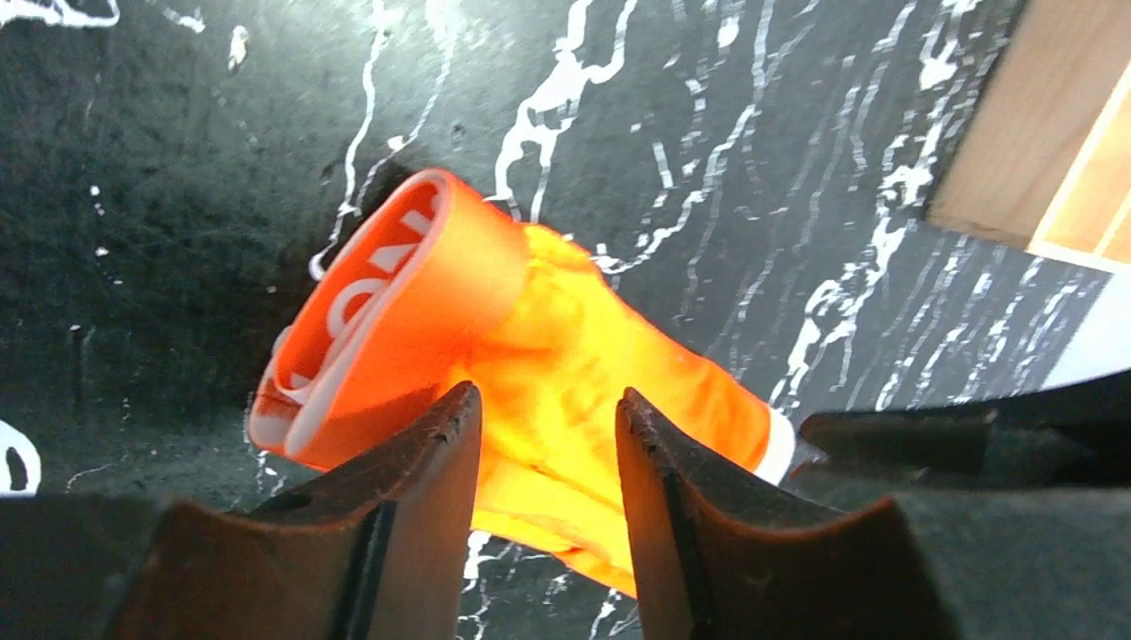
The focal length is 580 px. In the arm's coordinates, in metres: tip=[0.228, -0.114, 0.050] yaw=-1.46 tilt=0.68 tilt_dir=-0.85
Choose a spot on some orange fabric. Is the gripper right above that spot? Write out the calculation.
Orange fabric: at (488, 310)
Going straight down, the gripper lands at: (522, 373)
Gap right in the picture: about -0.011 m
Gap up in the picture: about 0.025 m
Picture right, in the arm's axes = (cos(yaw), sin(yaw)) = (cos(-1.46), sin(-1.46)) = (0.111, -0.994)
Picture up, in the arm's axes = (-sin(yaw), cos(yaw)) = (0.994, 0.111)
Move = gap right * picture right + gap up * picture up = -0.011 * (0.111, -0.994) + 0.025 * (0.994, 0.111) = (0.024, 0.014) m
New position = tip + move = (0.228, -0.114) + (0.024, 0.014) = (0.252, -0.100) m
Length of the move = sqrt(0.024^2 + 0.014^2) = 0.028 m
Lined up (within 0.02 m)? 0.028 >= 0.02, so no
